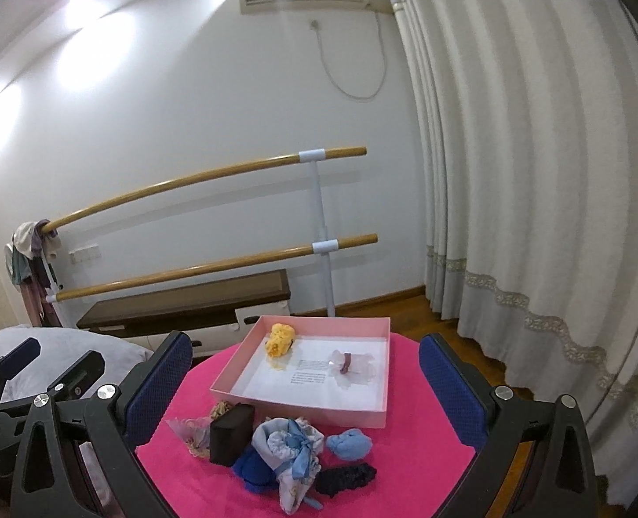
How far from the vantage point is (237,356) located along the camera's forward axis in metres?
0.473

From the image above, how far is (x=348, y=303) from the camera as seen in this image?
187.1 cm

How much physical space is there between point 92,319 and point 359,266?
180.8 centimetres

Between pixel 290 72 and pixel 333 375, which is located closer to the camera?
pixel 333 375

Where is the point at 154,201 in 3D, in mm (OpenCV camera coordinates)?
(-982, -349, 1388)

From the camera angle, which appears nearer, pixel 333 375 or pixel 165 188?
pixel 333 375

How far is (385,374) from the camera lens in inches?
16.41

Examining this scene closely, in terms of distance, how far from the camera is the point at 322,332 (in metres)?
0.562

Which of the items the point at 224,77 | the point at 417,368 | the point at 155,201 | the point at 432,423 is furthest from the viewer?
the point at 155,201

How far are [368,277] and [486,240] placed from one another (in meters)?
0.871

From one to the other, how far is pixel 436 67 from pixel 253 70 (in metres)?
1.003

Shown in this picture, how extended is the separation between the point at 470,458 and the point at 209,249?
1601 mm

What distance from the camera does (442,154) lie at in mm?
1250

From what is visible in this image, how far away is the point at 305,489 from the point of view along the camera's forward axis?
0.232 m

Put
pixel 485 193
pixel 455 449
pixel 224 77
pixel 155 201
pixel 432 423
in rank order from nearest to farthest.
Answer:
pixel 455 449 → pixel 432 423 → pixel 485 193 → pixel 224 77 → pixel 155 201

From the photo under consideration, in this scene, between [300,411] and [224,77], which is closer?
[300,411]

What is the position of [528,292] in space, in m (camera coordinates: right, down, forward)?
(0.888, 0.142, 0.891)

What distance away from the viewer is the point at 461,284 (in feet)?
4.656

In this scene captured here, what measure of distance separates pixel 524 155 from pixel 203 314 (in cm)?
169.8

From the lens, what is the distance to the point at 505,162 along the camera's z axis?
0.859 metres

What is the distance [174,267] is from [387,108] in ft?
5.472

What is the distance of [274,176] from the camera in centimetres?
148.8

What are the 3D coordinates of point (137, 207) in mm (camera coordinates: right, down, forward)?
(-1103, -317, 1378)
